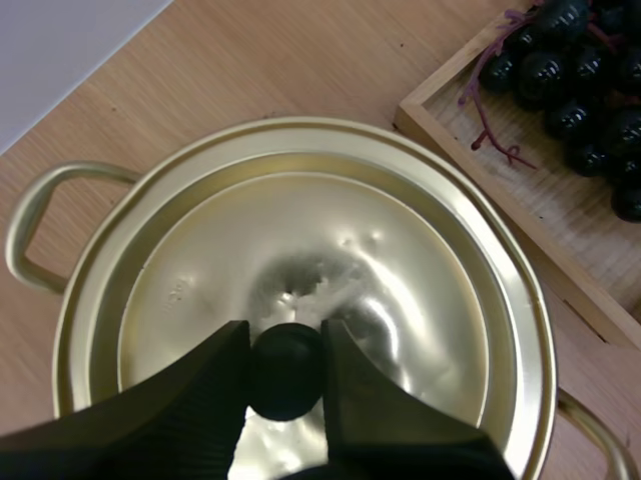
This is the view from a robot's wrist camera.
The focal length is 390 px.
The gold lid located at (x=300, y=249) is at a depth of 5.5 inches.
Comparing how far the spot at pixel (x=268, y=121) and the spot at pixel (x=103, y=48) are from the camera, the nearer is the spot at pixel (x=268, y=121).
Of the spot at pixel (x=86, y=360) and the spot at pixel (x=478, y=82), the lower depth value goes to the spot at pixel (x=86, y=360).
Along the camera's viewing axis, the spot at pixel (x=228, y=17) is 9.0 inches out.
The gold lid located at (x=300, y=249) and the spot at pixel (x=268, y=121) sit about 1.9 inches from each other.
